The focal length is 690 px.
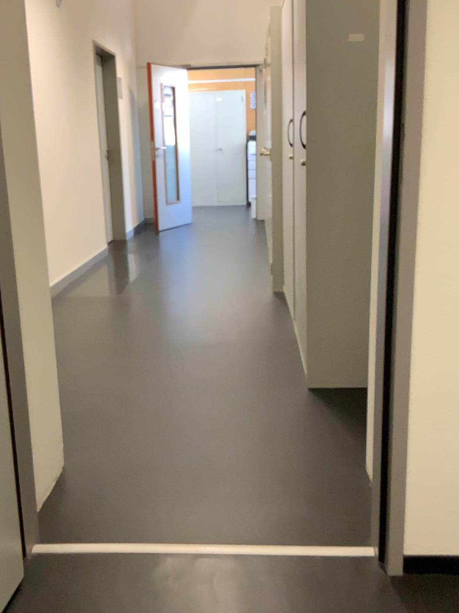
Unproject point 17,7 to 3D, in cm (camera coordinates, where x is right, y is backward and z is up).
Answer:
(-58, -186, 82)

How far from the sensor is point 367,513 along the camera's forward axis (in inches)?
76.1

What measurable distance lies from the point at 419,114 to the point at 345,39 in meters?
1.34

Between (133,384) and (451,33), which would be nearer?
(451,33)

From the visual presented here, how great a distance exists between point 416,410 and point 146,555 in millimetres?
783

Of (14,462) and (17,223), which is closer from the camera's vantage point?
(14,462)

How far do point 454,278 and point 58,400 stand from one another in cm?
189

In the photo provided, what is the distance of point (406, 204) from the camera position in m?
1.51

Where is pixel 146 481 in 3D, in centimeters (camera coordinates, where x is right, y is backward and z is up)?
(-26, -218, -55)

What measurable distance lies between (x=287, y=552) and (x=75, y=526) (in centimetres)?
59

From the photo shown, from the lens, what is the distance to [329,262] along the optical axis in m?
2.87

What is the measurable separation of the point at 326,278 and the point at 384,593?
149cm

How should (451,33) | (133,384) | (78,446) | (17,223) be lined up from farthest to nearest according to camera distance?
(133,384) → (78,446) → (17,223) → (451,33)

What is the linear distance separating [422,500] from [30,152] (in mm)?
1406

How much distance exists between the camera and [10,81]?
71.5 inches

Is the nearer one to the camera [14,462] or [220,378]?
[14,462]

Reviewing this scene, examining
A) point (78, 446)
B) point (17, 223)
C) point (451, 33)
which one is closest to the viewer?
point (451, 33)

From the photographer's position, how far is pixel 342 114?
107 inches

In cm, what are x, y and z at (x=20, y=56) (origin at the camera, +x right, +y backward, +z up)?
(-58, -189, 69)

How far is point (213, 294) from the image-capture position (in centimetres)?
480

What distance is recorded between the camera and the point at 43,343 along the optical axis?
209cm

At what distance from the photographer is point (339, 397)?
114 inches

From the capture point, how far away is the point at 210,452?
94.2 inches
